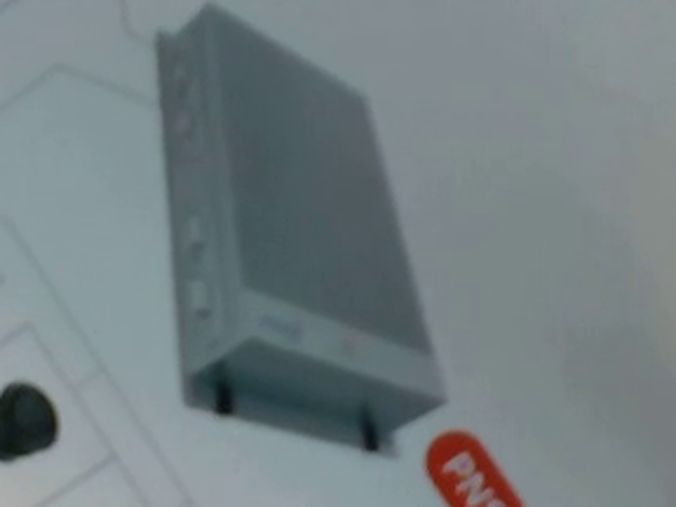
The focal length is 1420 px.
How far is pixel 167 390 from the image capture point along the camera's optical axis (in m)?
0.14

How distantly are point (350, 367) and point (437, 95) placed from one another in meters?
0.03

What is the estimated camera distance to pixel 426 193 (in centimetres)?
14.1

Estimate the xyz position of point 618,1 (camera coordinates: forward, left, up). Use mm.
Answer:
(142, -26, 24)

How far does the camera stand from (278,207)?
0.14 metres

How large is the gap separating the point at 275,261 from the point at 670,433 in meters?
0.04

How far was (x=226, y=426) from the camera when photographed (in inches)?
5.49

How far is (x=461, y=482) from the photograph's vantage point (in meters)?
0.14

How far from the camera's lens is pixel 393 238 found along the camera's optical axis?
0.459ft

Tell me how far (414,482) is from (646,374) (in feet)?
0.08

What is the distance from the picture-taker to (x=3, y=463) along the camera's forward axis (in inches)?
5.54

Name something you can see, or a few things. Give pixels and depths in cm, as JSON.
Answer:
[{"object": "printed page", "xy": [142, 195], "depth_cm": 14.3}]

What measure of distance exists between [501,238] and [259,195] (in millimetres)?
24

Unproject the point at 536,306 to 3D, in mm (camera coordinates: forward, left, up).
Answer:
(139, -19, -5)

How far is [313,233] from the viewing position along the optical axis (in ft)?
0.45
